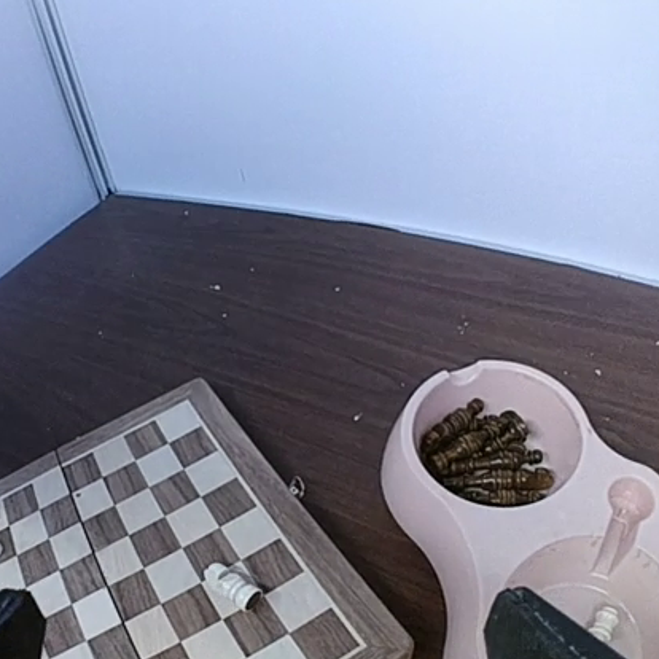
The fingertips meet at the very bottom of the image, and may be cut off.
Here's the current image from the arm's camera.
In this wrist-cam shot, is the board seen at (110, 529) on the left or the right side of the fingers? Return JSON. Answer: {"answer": "left"}
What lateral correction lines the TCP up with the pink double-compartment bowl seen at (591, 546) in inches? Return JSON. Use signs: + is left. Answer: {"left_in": -7.8}
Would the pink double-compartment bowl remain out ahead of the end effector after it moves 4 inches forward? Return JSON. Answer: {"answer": true}
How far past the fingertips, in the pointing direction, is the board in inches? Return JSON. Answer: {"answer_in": 8.6}
